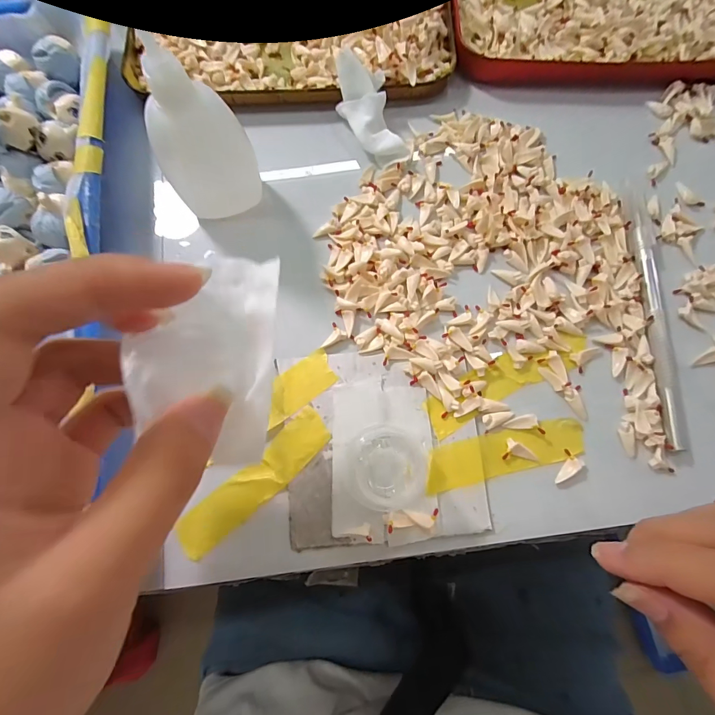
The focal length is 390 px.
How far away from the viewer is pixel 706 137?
0.768 feet

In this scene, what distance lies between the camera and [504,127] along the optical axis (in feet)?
0.764

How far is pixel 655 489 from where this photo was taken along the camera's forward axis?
0.185 meters

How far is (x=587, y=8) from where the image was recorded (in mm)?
249

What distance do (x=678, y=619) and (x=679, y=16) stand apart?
0.331 meters

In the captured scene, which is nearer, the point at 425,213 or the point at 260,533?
the point at 260,533

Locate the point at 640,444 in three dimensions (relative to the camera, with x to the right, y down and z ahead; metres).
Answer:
(0.135, 0.042, 0.189)

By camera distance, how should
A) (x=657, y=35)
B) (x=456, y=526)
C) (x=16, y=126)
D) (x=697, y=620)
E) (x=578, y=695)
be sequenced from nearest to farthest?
(x=697, y=620)
(x=456, y=526)
(x=16, y=126)
(x=657, y=35)
(x=578, y=695)

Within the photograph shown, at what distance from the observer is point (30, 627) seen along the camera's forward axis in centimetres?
7.8

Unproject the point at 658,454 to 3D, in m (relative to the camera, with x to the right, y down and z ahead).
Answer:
(0.141, 0.046, 0.185)

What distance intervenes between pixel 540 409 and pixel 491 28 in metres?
0.240

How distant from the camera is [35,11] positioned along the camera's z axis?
0.233 metres

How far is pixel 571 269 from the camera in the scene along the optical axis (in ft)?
0.686

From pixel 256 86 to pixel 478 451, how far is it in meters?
0.246

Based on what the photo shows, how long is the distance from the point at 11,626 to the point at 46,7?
32.7 cm

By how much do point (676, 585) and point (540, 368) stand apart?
0.099 m

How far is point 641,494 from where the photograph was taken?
0.607ft

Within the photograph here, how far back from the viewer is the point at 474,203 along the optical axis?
0.713ft

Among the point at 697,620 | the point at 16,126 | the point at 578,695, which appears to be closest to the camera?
the point at 697,620

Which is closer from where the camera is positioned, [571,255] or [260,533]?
[260,533]

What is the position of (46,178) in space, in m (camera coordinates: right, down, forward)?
(-0.161, -0.093, 0.205)

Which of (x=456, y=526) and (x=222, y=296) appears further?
(x=456, y=526)
